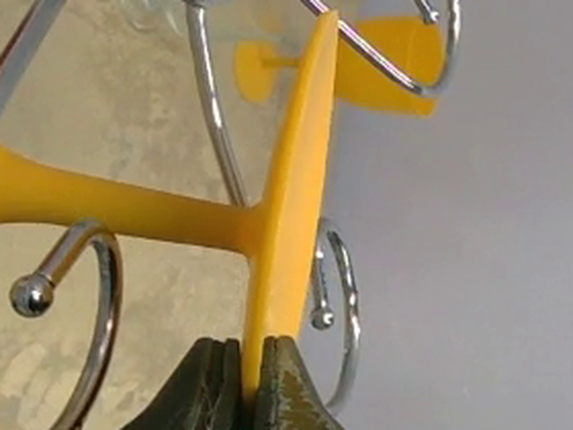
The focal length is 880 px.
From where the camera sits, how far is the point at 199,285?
763mm

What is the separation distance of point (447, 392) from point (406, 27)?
0.38 m

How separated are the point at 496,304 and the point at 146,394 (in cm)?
37.2

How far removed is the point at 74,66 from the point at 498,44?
51.3 cm

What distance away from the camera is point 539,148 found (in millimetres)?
899

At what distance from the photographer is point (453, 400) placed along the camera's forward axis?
884mm

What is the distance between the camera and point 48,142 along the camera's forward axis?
59.0 centimetres

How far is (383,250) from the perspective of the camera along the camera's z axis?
37.46 inches

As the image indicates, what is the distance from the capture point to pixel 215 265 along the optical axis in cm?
78.1

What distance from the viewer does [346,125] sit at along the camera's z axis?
1.00 metres

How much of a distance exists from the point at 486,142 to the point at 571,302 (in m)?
0.19

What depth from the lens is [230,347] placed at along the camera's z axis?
0.445 ft

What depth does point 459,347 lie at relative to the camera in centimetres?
89.3

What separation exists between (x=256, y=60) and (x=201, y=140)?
0.11 metres

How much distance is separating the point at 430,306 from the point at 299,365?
2.657ft

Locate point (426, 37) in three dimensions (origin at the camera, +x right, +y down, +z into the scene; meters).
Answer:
(0.118, -0.148, 0.732)

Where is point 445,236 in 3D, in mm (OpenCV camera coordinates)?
(168, 22, 925)

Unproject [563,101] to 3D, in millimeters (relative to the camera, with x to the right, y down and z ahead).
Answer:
(286, -117, 898)
